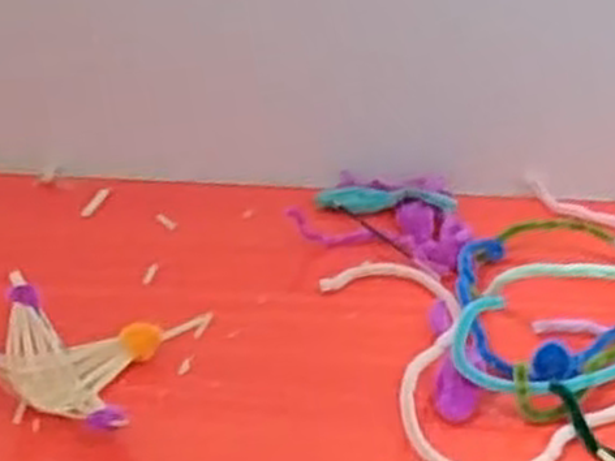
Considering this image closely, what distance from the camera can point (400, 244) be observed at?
64.4 centimetres

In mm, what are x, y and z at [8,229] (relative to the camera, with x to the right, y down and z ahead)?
(-189, -1, 669)

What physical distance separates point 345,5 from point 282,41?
51mm

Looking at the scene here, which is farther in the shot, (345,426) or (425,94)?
(425,94)

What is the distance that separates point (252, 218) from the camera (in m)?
0.676

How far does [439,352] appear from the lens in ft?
1.744

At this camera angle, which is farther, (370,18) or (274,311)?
(370,18)

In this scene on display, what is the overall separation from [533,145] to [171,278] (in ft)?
0.863

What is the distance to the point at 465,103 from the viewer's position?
2.333ft

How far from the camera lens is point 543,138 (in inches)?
27.52

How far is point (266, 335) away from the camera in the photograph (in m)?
0.581

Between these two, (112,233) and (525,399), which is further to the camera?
(112,233)

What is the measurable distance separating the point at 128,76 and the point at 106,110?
1.08 inches

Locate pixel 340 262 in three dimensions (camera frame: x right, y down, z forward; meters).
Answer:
(0.020, 0.020, 0.632)

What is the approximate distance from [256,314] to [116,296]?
82mm

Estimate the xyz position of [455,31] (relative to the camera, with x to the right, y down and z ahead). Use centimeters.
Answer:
(10.2, -13.8, 70.5)

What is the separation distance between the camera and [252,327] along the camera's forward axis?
1.922 ft

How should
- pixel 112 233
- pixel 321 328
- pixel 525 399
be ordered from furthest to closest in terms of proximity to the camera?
1. pixel 112 233
2. pixel 321 328
3. pixel 525 399

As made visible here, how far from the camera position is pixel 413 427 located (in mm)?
496

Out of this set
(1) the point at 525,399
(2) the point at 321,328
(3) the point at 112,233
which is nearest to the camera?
(1) the point at 525,399

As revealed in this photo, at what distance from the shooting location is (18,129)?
0.701m

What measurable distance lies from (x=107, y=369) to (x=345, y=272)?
0.504ft

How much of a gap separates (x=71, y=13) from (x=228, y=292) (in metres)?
0.224
